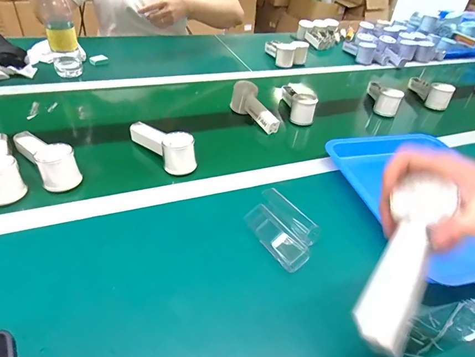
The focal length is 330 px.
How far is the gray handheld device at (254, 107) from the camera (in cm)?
75.9
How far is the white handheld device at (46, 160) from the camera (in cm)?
55.0
